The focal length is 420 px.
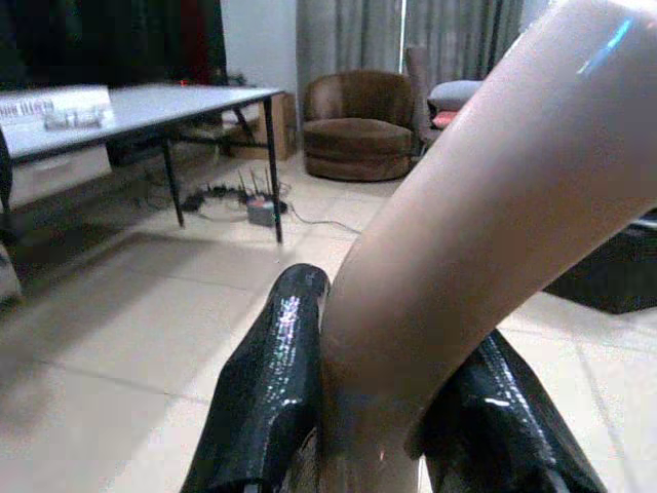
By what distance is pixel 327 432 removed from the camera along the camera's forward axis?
0.067 m

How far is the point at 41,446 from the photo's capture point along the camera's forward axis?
84.6cm

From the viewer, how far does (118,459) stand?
0.824 m

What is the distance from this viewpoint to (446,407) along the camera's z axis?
0.199 feet

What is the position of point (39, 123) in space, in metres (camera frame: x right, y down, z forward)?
(-0.618, -0.252, 0.885)

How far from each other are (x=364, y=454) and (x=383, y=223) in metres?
0.038

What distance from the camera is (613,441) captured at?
84.9cm

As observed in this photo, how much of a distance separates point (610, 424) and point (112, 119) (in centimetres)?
127.7

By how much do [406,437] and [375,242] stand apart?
0.104 feet

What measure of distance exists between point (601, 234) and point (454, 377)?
31mm

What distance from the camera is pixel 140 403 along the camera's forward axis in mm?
927

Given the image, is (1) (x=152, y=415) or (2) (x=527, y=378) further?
(1) (x=152, y=415)

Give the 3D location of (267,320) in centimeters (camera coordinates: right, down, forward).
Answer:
(-1.0, 1.3, 6.5)

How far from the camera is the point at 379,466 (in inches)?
2.70

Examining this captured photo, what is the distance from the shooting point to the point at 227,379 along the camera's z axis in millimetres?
57

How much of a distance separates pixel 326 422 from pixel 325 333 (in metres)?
0.015

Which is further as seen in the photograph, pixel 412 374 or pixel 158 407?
pixel 158 407

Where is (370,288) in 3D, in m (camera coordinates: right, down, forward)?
(0.006, 0.007, 0.061)

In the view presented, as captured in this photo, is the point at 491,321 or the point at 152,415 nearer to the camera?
the point at 491,321

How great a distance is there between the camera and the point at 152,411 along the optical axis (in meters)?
0.910
